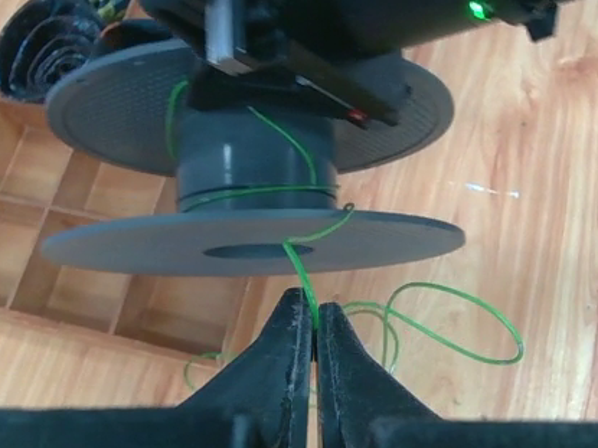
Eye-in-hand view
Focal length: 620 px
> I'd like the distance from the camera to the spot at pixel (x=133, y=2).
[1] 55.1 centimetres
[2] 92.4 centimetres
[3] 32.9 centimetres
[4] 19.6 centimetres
[1] 55.1 centimetres
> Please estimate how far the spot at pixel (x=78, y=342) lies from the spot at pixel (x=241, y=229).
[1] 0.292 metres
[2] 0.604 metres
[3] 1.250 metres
[1] 0.292 metres
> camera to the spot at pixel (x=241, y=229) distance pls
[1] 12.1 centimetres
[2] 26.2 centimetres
[2] 26.2 centimetres
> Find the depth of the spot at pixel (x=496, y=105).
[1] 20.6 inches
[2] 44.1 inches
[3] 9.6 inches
[1] 20.6 inches
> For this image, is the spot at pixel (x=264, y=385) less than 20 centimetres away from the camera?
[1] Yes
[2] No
[1] Yes
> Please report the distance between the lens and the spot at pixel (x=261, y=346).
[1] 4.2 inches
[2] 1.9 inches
[1] 4.2 inches
